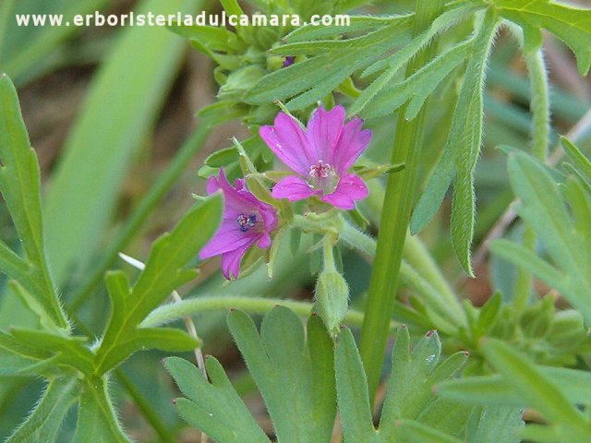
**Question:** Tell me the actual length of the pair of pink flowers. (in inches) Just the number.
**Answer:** 0.7

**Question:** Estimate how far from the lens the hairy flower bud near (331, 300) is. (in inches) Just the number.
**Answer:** 4.7

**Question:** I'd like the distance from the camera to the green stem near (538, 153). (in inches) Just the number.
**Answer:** 5.8

